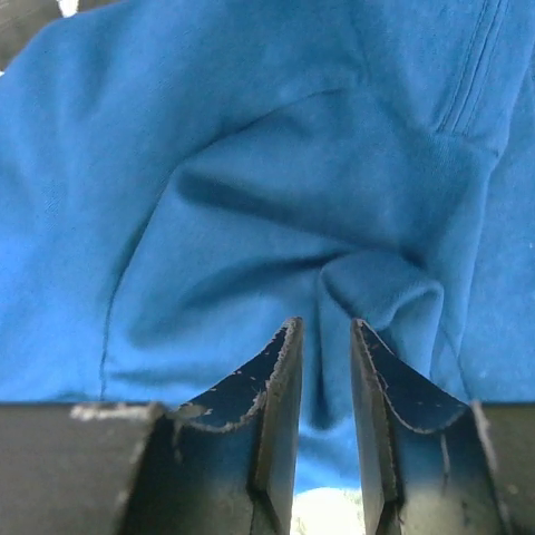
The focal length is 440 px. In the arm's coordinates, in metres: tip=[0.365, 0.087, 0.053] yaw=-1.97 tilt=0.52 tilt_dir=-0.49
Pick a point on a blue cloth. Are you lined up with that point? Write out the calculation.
Blue cloth: at (197, 173)
Where the gripper would land: (323, 311)
Error right in the image: about -0.042 m
Error up in the image: about 0.051 m
Image right, in the arm's axes = (cos(yaw), sin(yaw)) = (cos(-1.97), sin(-1.97)) = (-0.389, -0.921)
Image up, in the arm's axes = (-sin(yaw), cos(yaw)) = (0.921, -0.389)
Move = error right * image right + error up * image up = -0.042 * (-0.389, -0.921) + 0.051 * (0.921, -0.389) = (0.063, 0.019) m
New position = tip + move = (0.365, 0.087) + (0.063, 0.019) = (0.428, 0.106) m
Length of the move = sqrt(0.063^2 + 0.019^2) = 0.066 m
Lined up (within 0.02 m)? 0.066 >= 0.02, so no
